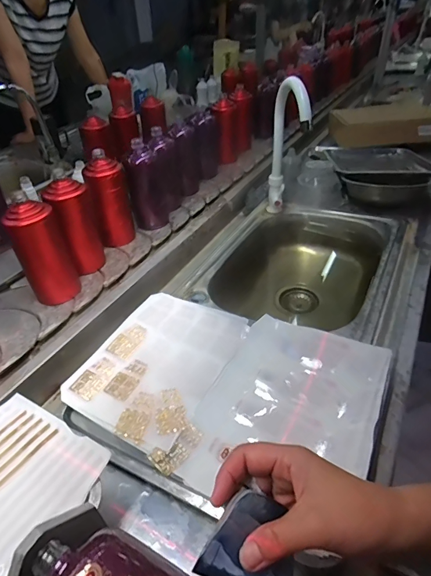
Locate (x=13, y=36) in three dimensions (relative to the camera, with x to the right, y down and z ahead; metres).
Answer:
(-0.689, -0.858, 1.301)

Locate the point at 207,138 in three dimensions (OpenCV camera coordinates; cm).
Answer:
(-2.2, -41.2, 105.3)

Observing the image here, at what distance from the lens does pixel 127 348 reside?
58.6 cm

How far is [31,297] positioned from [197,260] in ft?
1.111

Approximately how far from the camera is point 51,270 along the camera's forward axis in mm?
652

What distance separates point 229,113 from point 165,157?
370 mm

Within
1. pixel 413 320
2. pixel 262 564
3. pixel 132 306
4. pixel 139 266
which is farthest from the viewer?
pixel 139 266

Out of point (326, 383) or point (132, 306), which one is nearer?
point (326, 383)

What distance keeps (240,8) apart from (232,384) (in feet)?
7.602

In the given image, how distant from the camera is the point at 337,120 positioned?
1.377 m

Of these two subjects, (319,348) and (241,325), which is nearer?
(319,348)

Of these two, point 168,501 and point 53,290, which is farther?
point 53,290

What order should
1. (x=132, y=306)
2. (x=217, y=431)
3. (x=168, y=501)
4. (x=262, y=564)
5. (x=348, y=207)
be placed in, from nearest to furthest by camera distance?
(x=262, y=564), (x=168, y=501), (x=217, y=431), (x=132, y=306), (x=348, y=207)

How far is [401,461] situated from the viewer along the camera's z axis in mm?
1015

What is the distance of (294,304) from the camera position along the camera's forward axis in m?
0.812

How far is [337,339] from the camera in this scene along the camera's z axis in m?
0.548

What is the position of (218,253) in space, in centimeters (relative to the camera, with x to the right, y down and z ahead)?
(0.7, -7.5, 83.1)

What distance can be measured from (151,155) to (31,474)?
62.2 cm

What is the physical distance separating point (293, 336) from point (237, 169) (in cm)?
69.6

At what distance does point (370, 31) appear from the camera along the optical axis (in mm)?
2345

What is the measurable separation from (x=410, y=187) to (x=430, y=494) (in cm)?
74.2

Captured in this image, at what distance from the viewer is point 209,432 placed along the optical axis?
0.475 metres

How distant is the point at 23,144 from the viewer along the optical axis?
1426 mm
